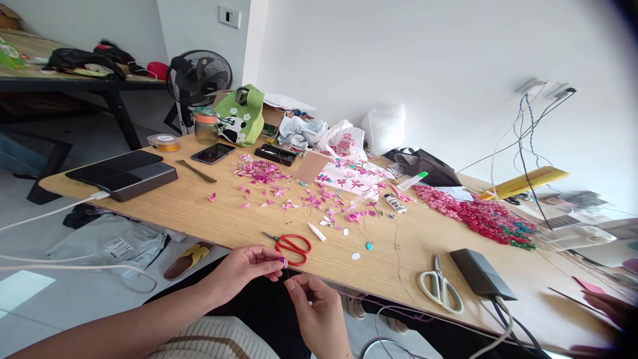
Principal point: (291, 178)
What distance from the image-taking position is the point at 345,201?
1.778 ft

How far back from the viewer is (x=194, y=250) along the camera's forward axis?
0.855m

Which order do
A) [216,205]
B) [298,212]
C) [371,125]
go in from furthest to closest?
[371,125]
[298,212]
[216,205]

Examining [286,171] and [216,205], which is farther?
[286,171]

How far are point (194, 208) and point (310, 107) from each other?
2.645ft

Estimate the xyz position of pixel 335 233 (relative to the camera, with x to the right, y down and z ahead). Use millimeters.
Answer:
(116, 192, 410)

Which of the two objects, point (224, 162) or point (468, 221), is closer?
point (224, 162)

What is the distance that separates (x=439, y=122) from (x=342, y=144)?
3.549ft

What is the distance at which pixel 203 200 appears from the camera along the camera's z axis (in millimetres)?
390

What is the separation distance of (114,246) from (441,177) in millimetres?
1786

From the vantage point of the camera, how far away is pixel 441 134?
1294mm

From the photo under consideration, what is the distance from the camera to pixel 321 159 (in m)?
0.486

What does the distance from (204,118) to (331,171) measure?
20.32 inches

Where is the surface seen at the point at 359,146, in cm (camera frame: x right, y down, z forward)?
(31.3, -19.8, 72.1)

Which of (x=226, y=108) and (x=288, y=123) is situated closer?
(x=226, y=108)

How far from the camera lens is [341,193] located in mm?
578

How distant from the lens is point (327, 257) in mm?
350

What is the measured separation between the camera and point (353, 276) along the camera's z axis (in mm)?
333

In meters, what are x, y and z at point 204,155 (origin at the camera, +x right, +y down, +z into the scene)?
(-0.370, -0.131, 0.667)

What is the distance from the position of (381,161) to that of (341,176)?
60.8 centimetres

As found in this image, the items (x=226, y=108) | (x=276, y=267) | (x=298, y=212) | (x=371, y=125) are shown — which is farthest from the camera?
(x=371, y=125)

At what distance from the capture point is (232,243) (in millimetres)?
324

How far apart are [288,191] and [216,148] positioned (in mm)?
410
